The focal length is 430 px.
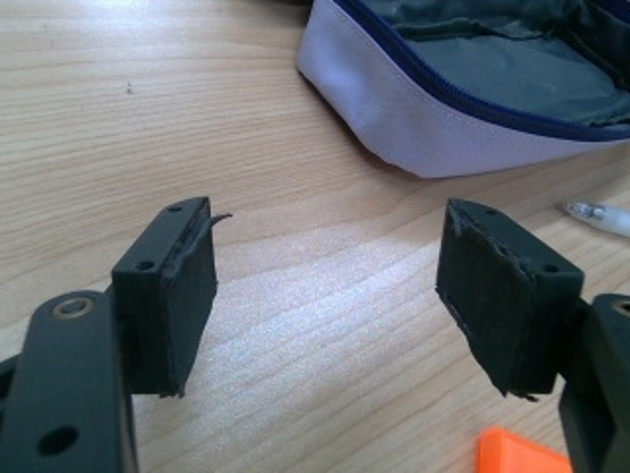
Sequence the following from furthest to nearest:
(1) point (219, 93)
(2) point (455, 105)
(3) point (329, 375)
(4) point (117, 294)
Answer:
(1) point (219, 93), (2) point (455, 105), (3) point (329, 375), (4) point (117, 294)

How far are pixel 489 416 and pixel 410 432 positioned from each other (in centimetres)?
2.9

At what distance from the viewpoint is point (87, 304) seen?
0.213 ft

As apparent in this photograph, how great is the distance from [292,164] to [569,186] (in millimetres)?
144

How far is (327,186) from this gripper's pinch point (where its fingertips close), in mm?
64

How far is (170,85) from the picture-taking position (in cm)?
17.7

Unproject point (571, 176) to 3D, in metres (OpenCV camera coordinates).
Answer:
(0.132, -0.031, 0.223)

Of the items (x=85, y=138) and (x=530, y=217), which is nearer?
(x=85, y=138)

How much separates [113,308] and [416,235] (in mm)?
126

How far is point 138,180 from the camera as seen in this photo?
0.147m

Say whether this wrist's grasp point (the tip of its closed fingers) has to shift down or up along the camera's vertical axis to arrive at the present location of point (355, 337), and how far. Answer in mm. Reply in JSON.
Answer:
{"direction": "down", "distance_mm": 37}

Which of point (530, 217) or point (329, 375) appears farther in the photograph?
point (530, 217)

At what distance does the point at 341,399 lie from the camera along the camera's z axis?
0.411ft

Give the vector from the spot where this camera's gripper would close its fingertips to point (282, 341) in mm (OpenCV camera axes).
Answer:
(-11, 37, 22)

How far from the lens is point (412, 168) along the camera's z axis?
173mm

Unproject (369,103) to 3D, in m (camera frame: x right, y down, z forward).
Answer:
(0.022, -0.053, 0.172)

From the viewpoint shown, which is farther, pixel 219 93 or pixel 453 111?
pixel 219 93

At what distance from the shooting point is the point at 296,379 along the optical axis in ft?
0.409

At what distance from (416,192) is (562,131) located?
0.058m

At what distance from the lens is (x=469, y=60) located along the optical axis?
0.805ft

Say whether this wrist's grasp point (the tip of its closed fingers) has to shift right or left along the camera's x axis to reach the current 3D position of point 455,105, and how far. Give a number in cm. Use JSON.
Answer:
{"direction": "right", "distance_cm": 4.8}

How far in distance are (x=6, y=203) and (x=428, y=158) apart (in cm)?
14.6

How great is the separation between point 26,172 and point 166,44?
90mm

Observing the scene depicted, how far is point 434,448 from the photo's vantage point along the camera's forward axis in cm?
12.5

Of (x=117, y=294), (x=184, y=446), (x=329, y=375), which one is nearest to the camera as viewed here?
(x=117, y=294)

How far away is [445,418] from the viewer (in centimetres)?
13.1

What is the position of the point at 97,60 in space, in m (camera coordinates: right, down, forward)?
(-0.090, -0.073, 0.173)
